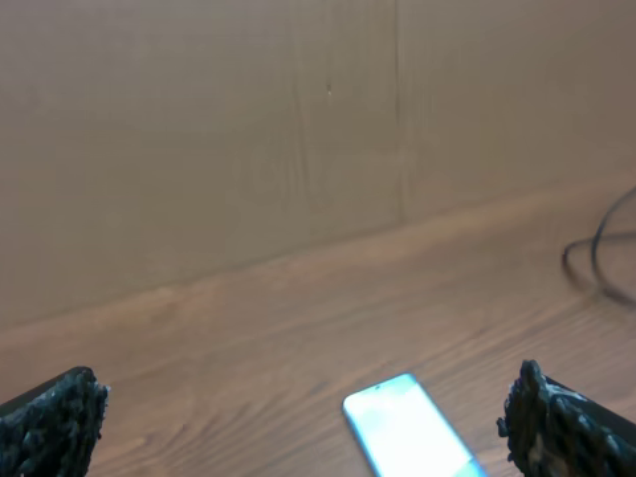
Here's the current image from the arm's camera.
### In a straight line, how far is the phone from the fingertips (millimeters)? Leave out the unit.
310

